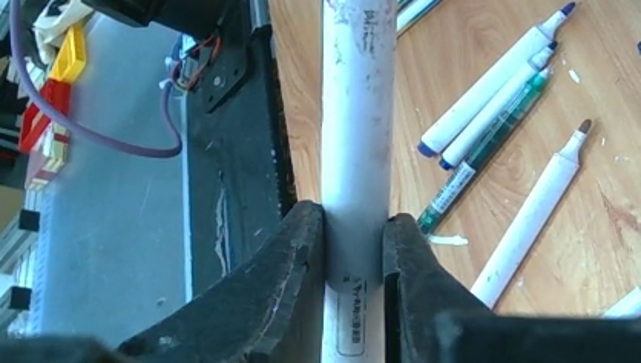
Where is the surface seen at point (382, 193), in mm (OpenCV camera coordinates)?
(13, 2, 138)

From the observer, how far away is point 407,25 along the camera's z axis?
404 mm

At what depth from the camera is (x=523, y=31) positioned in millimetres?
333

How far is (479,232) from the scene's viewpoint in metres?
0.327

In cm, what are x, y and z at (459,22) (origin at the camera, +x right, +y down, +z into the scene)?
(8.1, -9.3, 37.3)

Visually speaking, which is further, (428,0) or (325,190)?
(428,0)

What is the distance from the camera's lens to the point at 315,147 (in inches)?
18.05

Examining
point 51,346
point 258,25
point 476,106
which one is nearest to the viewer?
point 51,346

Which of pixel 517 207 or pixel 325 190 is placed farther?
pixel 517 207

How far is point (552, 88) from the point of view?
310 mm

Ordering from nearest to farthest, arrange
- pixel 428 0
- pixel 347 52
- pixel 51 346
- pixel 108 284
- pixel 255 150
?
pixel 51 346 → pixel 347 52 → pixel 428 0 → pixel 255 150 → pixel 108 284

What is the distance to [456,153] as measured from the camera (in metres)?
0.339

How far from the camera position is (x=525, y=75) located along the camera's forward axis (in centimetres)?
31.5

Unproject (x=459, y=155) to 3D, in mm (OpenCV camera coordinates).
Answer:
(73, -14, 338)

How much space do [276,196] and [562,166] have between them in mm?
239

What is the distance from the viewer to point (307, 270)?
4.23 inches

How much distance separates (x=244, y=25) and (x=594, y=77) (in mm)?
350

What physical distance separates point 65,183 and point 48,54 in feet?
0.912

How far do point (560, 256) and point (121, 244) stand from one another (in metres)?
0.496

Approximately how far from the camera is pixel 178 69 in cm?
66.4

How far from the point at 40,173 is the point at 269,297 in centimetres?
90.8

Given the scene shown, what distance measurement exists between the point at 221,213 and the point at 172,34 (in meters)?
0.278

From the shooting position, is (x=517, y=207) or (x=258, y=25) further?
(x=258, y=25)
